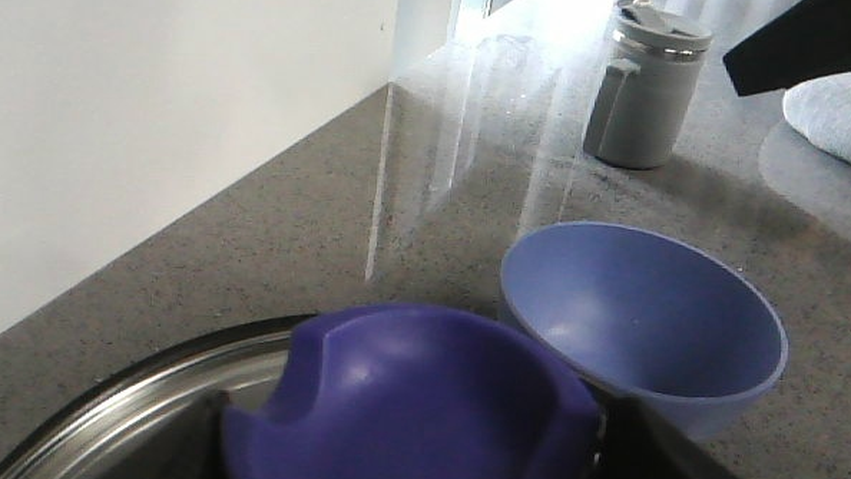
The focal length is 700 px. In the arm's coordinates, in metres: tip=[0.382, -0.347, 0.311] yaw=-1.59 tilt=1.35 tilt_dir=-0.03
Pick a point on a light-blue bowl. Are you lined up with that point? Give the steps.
Light-blue bowl: at (639, 309)
Where the gripper would land if lowered vertically: (421, 453)
Offset right in the image ≈ 0.154 m
Offset up in the image ≈ 0.268 m
Image right, in the arm's axes = (cos(yaw), sin(yaw)) = (cos(-1.59), sin(-1.59)) = (-0.019, -1.000)
Image up, in the arm's axes = (-sin(yaw), cos(yaw)) = (1.000, -0.019)
Move = offset right × image right + offset up × image up = 0.154 × (-0.019, -1.000) + 0.268 × (1.000, -0.019) = (0.265, -0.159) m
New position = tip + move = (0.382, -0.347) + (0.265, -0.159) = (0.647, -0.506) m
Length of the move = √(0.265² + (-0.159)²) = 0.309 m
Lined up (within 0.02 m)? 0.309 ≥ 0.02, so no
